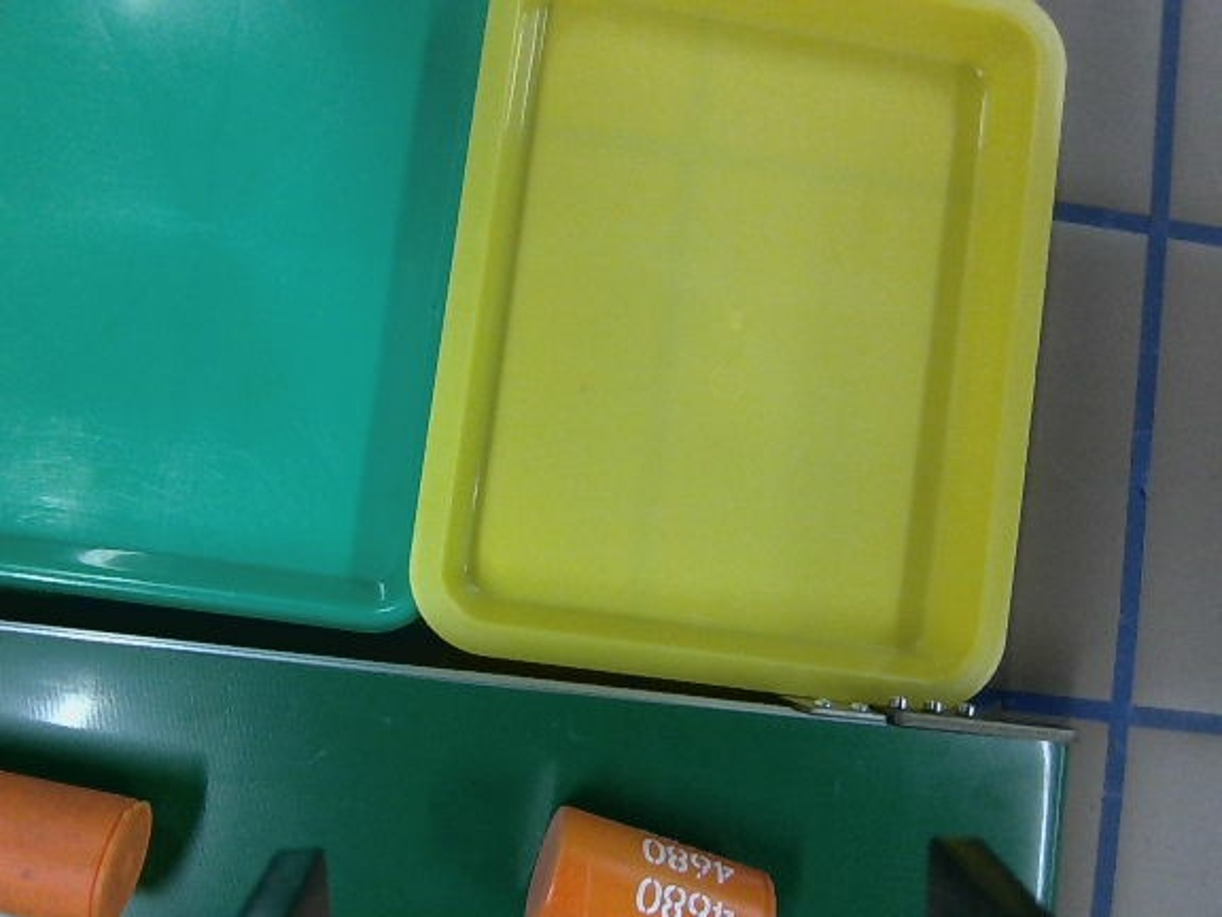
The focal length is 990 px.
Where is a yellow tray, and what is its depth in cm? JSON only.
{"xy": [735, 387], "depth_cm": 45.5}
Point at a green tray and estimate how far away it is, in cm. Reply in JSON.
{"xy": [168, 228], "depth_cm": 43.8}
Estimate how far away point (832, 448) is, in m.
0.457
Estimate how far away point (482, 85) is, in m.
0.426
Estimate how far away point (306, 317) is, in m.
0.441
